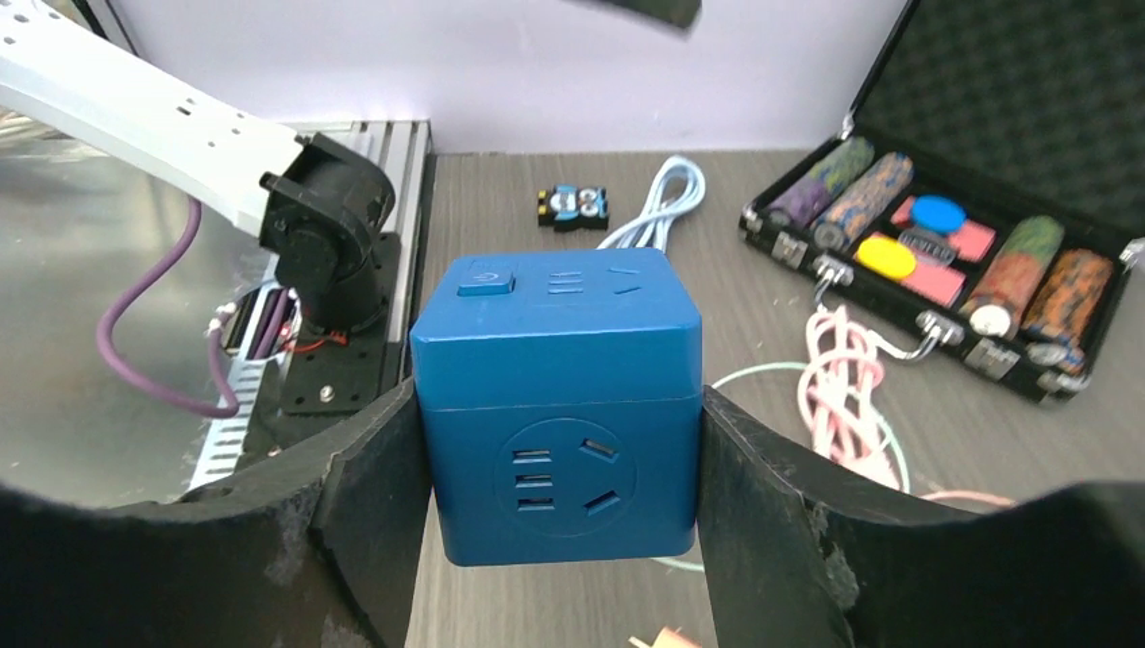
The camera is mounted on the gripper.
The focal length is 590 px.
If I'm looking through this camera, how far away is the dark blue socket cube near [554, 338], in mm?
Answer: about 111 mm
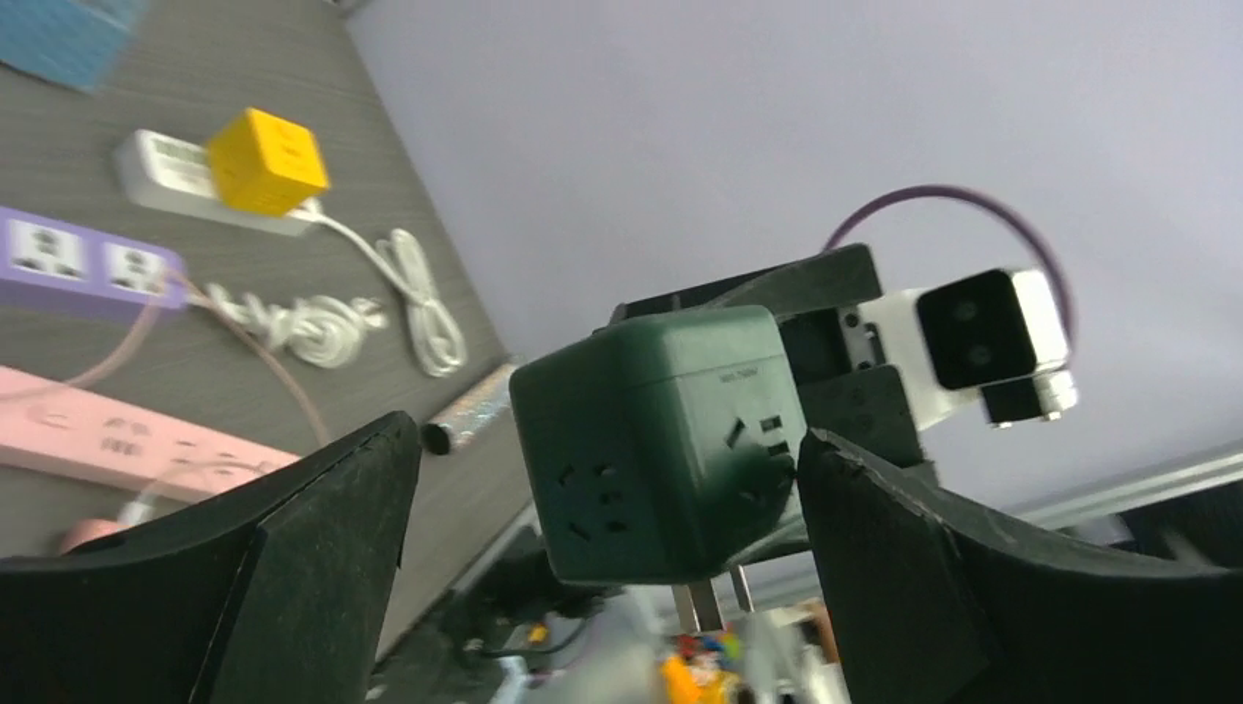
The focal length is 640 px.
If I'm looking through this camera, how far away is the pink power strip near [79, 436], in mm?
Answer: about 361 mm
